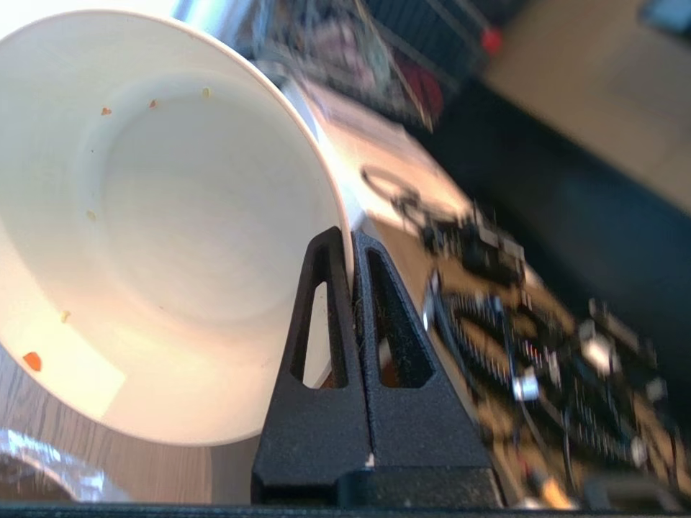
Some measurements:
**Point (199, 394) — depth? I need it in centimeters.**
15.1

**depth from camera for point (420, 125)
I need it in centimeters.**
110.4

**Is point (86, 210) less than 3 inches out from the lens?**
nope

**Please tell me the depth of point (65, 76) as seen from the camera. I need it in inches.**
4.9

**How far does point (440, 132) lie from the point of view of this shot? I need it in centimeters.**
112.1

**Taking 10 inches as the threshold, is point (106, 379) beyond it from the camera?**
nope

